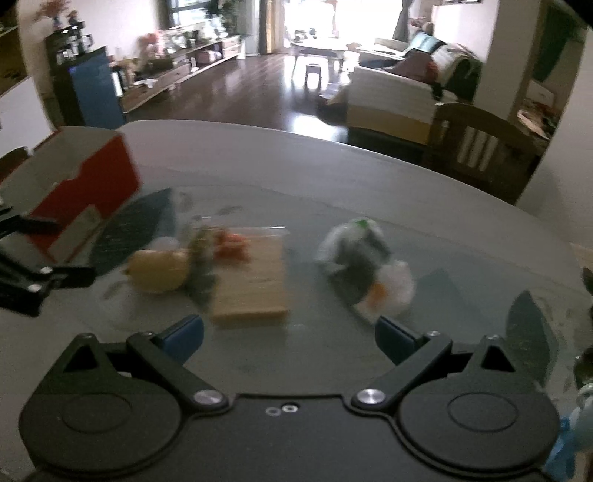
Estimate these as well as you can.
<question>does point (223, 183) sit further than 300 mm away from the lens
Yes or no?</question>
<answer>yes</answer>
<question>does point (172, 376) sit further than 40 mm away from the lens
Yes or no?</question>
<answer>yes</answer>
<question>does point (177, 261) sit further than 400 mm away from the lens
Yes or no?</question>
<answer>no</answer>
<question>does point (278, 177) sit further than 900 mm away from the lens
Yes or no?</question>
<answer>no</answer>
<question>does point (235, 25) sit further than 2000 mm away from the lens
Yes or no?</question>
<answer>yes</answer>
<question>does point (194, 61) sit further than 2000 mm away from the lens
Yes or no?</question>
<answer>yes</answer>
